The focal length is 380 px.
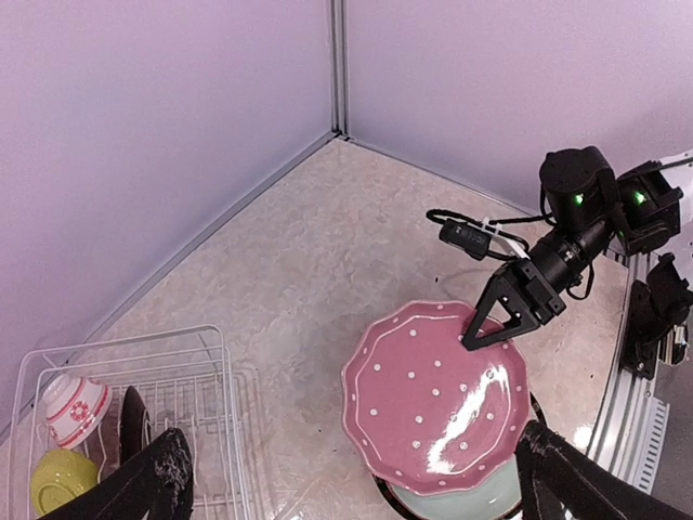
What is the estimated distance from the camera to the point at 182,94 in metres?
0.52

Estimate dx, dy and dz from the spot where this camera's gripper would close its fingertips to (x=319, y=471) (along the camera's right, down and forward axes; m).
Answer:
(-0.035, 0.204, 0.320)

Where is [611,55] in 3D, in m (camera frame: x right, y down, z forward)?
(0.429, -0.333, 0.456)

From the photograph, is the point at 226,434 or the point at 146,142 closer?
the point at 226,434

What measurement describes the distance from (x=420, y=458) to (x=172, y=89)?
584 mm

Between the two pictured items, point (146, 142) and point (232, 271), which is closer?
point (146, 142)

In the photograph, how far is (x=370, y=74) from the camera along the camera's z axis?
2.561 ft

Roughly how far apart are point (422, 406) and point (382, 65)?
2.256 feet

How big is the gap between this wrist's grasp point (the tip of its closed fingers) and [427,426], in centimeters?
28.4

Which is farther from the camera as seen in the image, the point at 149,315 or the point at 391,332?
the point at 149,315

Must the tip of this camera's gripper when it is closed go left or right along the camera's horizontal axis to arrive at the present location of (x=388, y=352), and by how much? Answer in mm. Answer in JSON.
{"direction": "right", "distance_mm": 39}

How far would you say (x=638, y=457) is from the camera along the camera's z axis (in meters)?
0.38

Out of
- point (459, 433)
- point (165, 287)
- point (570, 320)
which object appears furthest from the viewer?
point (165, 287)

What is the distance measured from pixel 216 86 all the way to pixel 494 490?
0.70m

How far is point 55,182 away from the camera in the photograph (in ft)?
1.30

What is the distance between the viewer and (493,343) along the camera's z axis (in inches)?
14.38

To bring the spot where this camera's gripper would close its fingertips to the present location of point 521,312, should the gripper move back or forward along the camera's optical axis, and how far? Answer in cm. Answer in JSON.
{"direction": "forward", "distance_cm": 24.8}

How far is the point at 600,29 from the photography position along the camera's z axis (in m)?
0.44

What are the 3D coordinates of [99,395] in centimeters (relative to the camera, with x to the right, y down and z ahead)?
(-30.3, 16.5, 37.8)

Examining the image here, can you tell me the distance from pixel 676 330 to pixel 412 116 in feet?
2.29

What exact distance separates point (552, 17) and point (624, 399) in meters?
0.61

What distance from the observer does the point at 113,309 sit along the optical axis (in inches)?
22.51

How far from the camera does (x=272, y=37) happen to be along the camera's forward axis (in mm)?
608

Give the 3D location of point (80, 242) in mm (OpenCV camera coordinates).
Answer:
(-395, -27, 471)

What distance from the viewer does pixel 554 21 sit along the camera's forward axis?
1.574 feet

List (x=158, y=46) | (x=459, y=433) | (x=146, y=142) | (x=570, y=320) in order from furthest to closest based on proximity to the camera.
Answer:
(x=570, y=320) → (x=146, y=142) → (x=158, y=46) → (x=459, y=433)

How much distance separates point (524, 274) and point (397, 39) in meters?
0.58
